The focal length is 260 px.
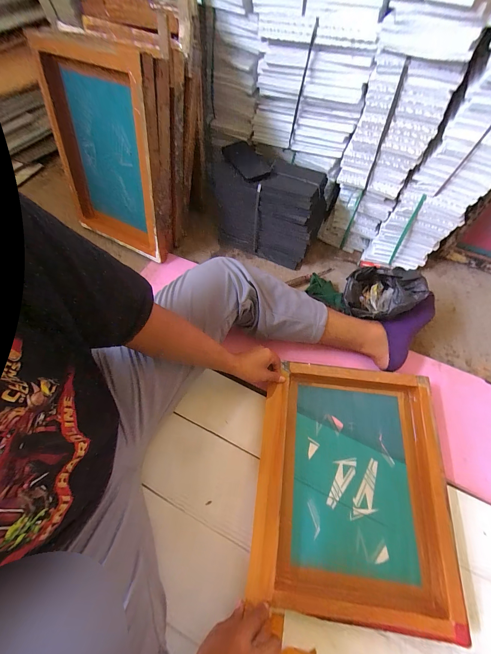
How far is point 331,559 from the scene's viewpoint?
491 mm

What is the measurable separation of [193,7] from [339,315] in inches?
30.42

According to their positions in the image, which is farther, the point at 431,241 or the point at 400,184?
the point at 431,241

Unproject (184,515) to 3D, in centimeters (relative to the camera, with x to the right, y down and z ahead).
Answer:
(-12.6, 39.1, 53.2)

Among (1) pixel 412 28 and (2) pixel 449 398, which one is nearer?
(1) pixel 412 28

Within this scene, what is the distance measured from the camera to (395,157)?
577mm

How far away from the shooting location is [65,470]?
317mm

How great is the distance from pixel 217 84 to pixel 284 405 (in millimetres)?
879

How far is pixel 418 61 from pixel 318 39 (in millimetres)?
230

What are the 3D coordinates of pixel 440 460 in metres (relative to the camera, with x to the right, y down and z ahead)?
(0.413, 0.283, 0.544)

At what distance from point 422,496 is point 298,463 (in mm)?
251

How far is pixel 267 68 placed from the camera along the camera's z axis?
2.072 feet

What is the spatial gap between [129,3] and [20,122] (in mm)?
636

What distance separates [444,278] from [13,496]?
1.030 metres

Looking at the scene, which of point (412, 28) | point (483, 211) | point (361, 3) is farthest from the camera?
point (483, 211)

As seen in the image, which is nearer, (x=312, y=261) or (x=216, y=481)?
(x=216, y=481)

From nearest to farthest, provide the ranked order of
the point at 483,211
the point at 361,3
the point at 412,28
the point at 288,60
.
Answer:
the point at 412,28, the point at 361,3, the point at 288,60, the point at 483,211

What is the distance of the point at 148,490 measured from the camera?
0.552m

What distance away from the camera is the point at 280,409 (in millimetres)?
611

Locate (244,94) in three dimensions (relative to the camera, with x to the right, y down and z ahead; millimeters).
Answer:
(-4, -627, 694)

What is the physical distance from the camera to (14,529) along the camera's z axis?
241 millimetres

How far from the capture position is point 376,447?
58.0 centimetres

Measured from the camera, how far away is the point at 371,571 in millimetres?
479
